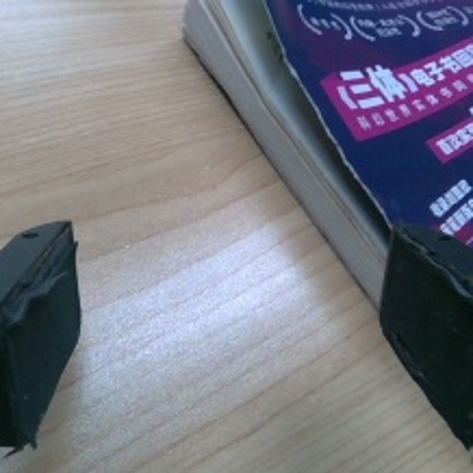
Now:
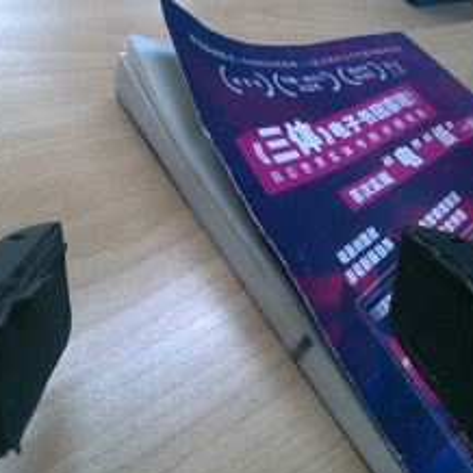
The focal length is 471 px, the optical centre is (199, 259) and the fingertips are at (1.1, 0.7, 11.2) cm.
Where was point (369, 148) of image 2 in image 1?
[455, 97]
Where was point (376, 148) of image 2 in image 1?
[462, 97]
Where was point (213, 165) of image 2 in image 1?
[300, 108]
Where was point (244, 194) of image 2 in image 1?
[335, 137]
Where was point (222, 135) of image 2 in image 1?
[307, 76]
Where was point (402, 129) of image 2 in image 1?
out of view
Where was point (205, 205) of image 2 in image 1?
[287, 150]
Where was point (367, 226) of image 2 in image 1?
[459, 179]
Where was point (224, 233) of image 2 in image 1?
[308, 180]
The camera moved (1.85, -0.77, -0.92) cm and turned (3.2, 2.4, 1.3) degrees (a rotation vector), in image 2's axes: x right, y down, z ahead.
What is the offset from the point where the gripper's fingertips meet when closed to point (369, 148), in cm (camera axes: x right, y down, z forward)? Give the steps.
Match in image 1: (455, 97)
Lens distortion: small
Without the rotation = (455, 97) rotated by (-3.2, -2.4, -1.3) degrees = (423, 124)
Shift in x = 423 - 369 = 54 px
Pixels from centre = 423 - 199 = 224 px
Depth = (focal length * move right - pixels from centre * move ahead) / shift = (471 * 1.85 - 224 * (-0.92)) / 54 = (871.35 - (-206.08)) / 54 = 1077.43 / 54 = 20.0 cm
Right of the camera = (x - centre x) * depth / focal length = (369 - 199) * 20.0 / 471 = 7.2 cm
Down from the camera = (y - centre y) * depth / focal length = (148 - 259) * 20.0 / 471 = -4.7 cm
Offset = (right, down, depth) - fingertips = (7.2, -4.7, 20.0) - (1.1, 0.7, 11.2) = (6.1, -5.4, 8.8) cm
Is that point where the fingertips would close? no
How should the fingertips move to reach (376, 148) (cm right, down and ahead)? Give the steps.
Match in image 1: (462, 97)
Lens distortion: small
Without the rotation = (462, 97) rotated by (-3.2, -2.4, -1.3) degrees = (429, 124)
Shift in x = 429 - 376 = 53 px
Pixels from centre = 429 - 199 = 230 px
Depth = (focal length * move right - pixels from centre * move ahead) / shift = (471 * 1.85 - 230 * (-0.92)) / 53 = (871.35 - (-211.6)) / 53 = 1082.95 / 53 = 20.4 cm
Right of the camera = (x - centre x) * depth / focal length = (376 - 199) * 20.4 / 471 = 7.7 cm
Down from the camera = (y - centre y) * depth / focal length = (148 - 259) * 20.4 / 471 = -4.8 cm
Offset = (right, down, depth) - fingertips = (7.7, -4.8, 20.4) - (1.1, 0.7, 11.2) = (6.6, -5.5, 9.2) cm
Is that point where the fingertips would close? no
